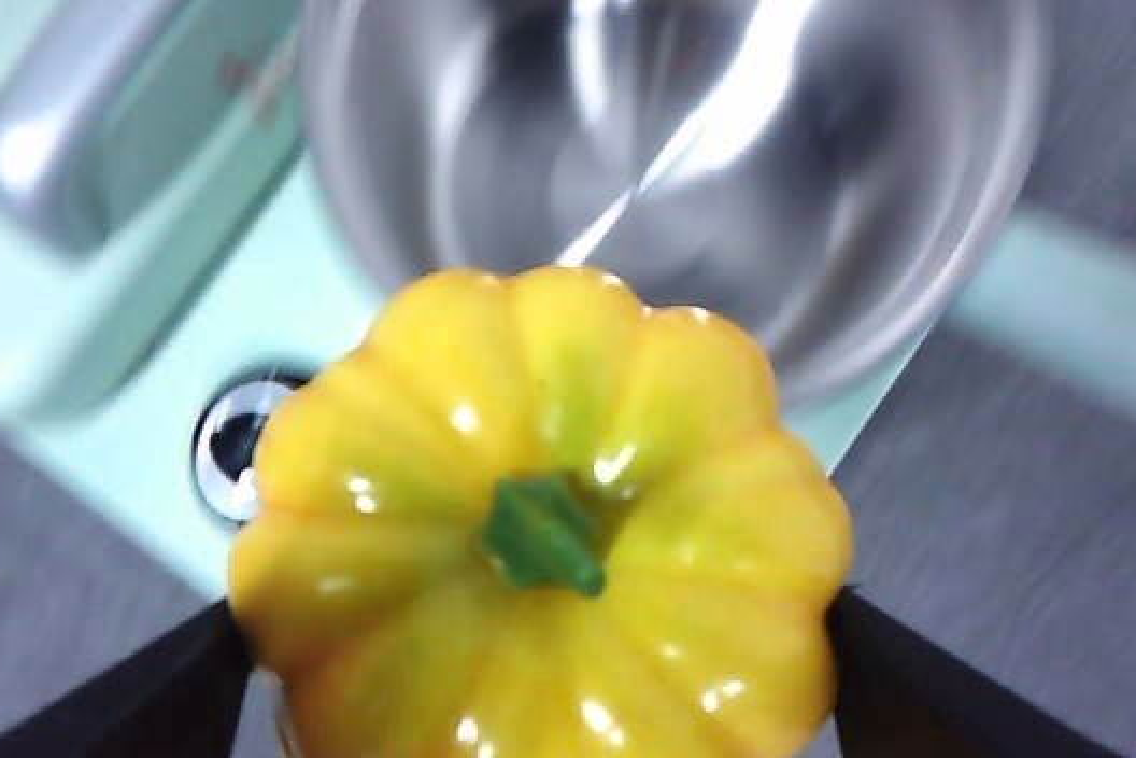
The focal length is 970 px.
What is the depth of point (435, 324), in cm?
11.2
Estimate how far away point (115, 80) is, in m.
0.23
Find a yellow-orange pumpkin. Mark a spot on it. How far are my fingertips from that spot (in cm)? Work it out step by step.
Where the fingertips would meet: at (541, 626), depth: about 12.3 cm
Yellow-orange pumpkin: at (538, 569), depth: about 10.2 cm
Ahead = object depth - fingertip depth = 10.2 - 12.3 = -2.1 cm
Right of the fingertips: about 0.0 cm
Down from the fingertips: about -1.1 cm
Straight-line distance = sqrt(ahead^2 + right^2 + down^2) = sqrt((-2.1)^2 + 0.0^2 + (-1.1)^2) = 2.4 cm
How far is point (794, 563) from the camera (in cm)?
10.6
